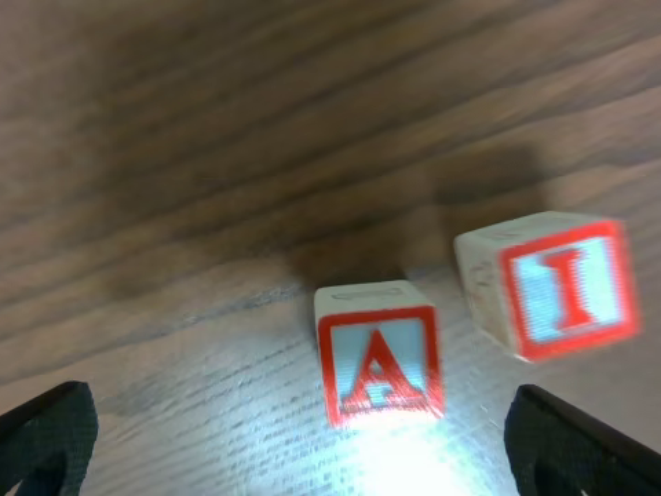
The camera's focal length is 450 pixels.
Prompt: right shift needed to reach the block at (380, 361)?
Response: yes

